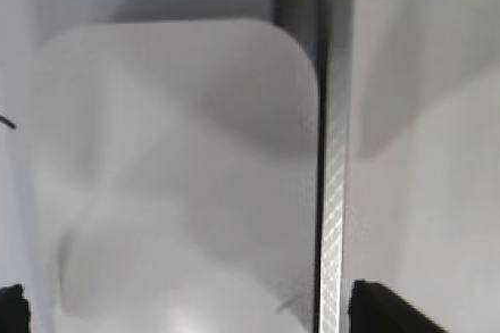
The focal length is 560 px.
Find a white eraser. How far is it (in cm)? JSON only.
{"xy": [176, 200], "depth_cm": 11.9}
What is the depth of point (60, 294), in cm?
13.1
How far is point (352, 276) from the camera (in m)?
0.172
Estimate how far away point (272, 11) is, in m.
0.133
